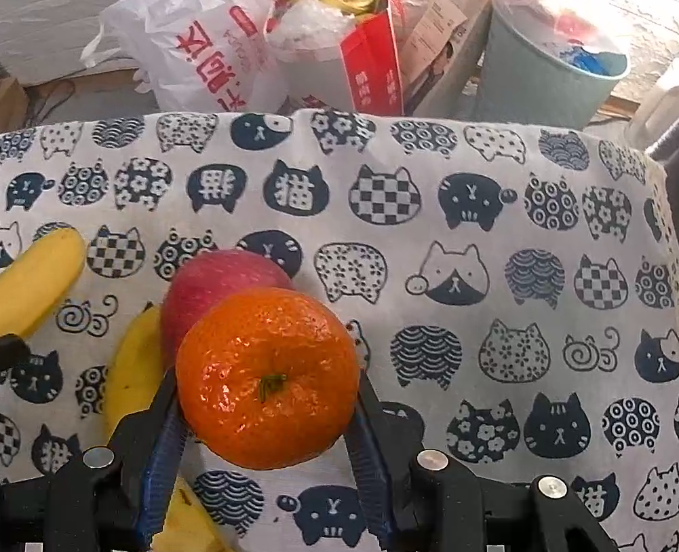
Guess how far pixel (x=11, y=53) is from the lens. (Unit: millimetres) Format: JSON
Answer:
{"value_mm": 655}
How far is pixel (x=526, y=308) from where the picture was taken in millimetres? Format: JSON
Answer:
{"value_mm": 229}
What's the distance from my viewpoint to pixel (x=112, y=213) in millimetres? Format: JSON
Answer:
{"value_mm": 237}
